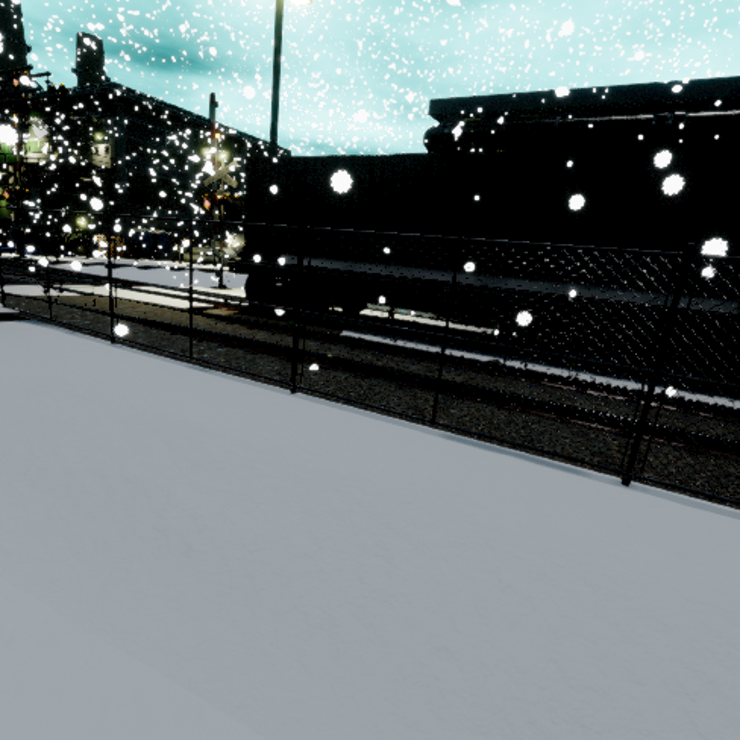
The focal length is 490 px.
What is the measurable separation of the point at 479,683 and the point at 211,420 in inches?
147

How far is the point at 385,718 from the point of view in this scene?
230 centimetres

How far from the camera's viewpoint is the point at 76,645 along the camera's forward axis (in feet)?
6.40

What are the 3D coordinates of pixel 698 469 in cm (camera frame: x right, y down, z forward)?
(339, 105, 502)

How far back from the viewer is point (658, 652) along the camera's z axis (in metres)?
2.60

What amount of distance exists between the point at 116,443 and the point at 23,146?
64.5 metres

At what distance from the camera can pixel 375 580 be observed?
3129 mm

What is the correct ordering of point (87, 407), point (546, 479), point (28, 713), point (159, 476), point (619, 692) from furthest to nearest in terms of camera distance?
point (87, 407) → point (546, 479) → point (159, 476) → point (619, 692) → point (28, 713)

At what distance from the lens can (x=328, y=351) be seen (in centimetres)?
939

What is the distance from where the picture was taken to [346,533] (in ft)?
11.4

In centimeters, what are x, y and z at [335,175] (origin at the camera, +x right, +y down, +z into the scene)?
(-19, -108, 280)

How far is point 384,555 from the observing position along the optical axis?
3.30m

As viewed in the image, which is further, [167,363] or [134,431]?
[167,363]

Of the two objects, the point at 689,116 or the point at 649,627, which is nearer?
the point at 649,627

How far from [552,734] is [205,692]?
1735mm

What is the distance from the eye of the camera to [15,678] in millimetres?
1767

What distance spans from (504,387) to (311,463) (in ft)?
14.4

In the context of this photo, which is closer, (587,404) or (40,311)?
(587,404)

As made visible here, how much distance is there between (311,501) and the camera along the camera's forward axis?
3812 mm

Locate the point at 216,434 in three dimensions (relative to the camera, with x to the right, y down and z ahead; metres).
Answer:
(-1.56, 0.67, 4.84)

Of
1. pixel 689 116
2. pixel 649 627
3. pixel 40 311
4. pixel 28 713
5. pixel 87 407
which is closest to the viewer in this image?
pixel 28 713

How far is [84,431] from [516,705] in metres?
4.60

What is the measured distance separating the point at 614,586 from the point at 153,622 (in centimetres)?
285
